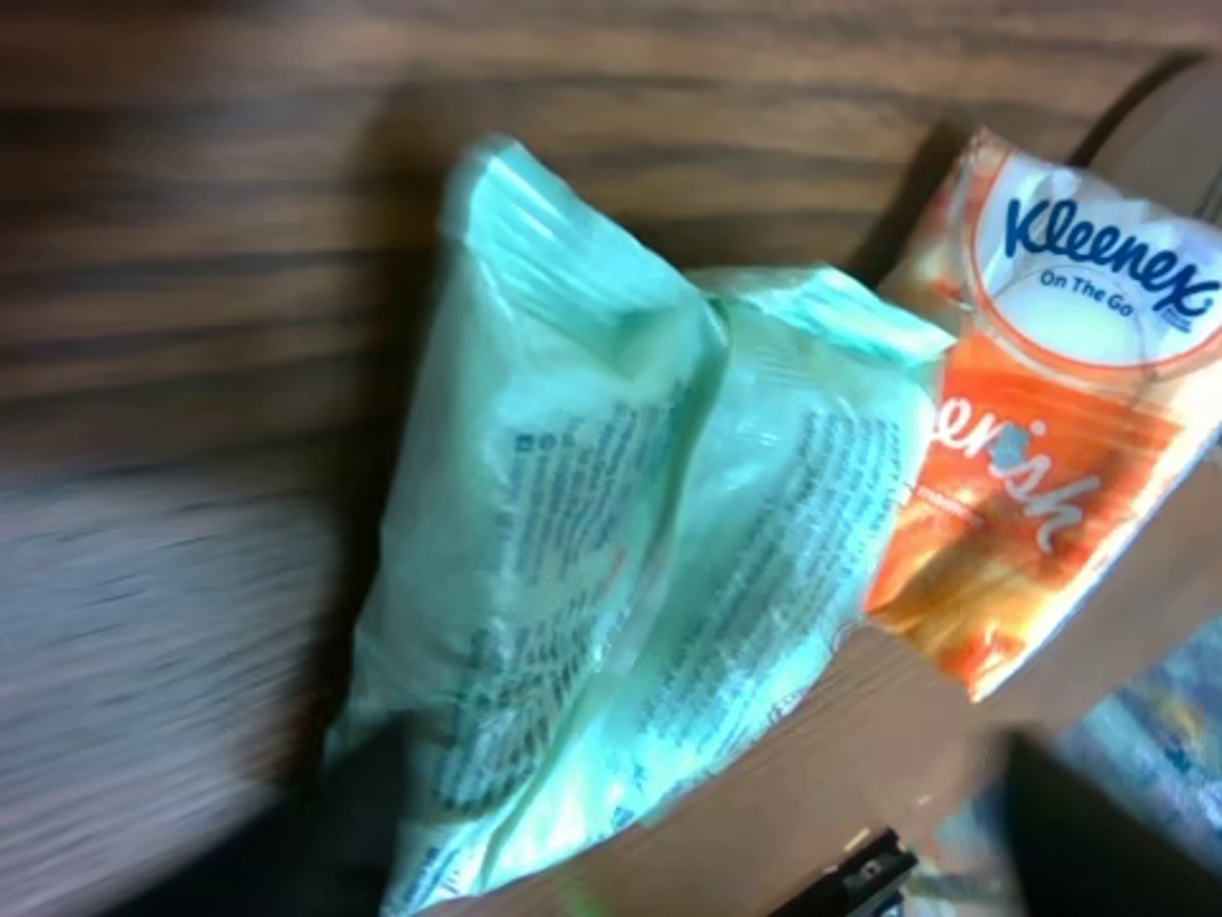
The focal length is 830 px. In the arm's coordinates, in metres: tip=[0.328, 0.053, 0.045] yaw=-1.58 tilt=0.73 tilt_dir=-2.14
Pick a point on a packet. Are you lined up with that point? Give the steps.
Packet: at (1126, 317)
Spot straight below the gripper: (633, 663)
Gap right in the image ≈ 0.079 m
Gap up in the image ≈ 0.024 m
Image right, in the arm's axes = (cos(yaw), sin(yaw)) = (cos(-1.58), sin(-1.58)) = (-0.009, -1.000)
Image up, in the arm's axes = (-sin(yaw), cos(yaw)) = (1.000, -0.009)
Move = gap right * image right + gap up * image up = 0.079 * (-0.009, -1.000) + 0.024 * (1.000, -0.009) = (0.023, -0.079) m
Target = tip + move = (0.328, 0.053) + (0.023, -0.079) = (0.351, -0.026) m
Distance to move = sqrt(0.023^2 + (-0.079)^2) = 0.082 m
Lined up (within 0.02 m)? 0.082 >= 0.02, so no
